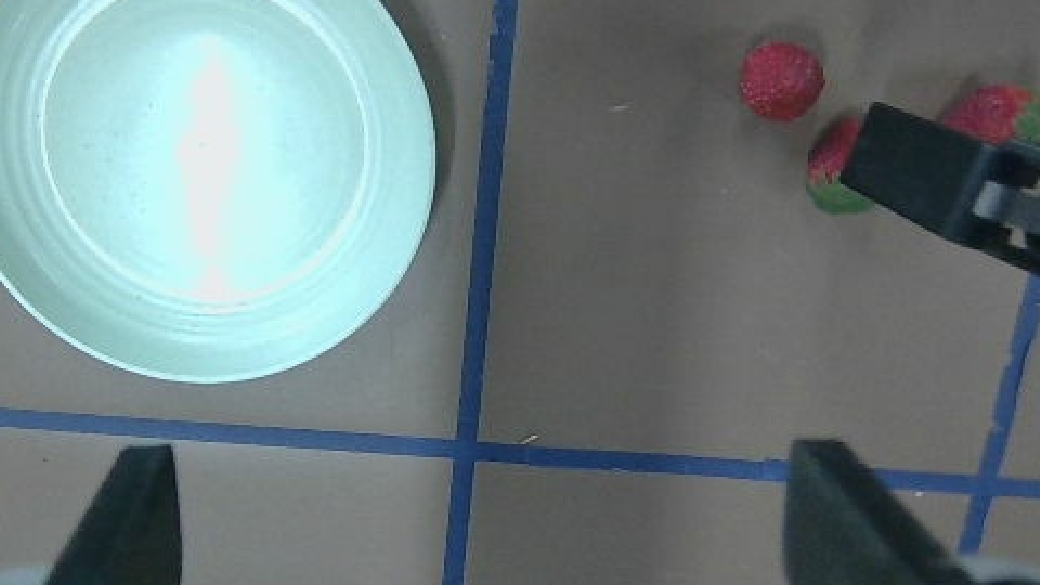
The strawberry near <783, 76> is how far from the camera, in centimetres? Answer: 38.7 cm
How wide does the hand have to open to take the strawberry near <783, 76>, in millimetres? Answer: 30 mm
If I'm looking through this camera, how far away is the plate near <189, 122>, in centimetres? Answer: 41.7 cm
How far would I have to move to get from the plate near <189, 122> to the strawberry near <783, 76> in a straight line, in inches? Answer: 9.3 in
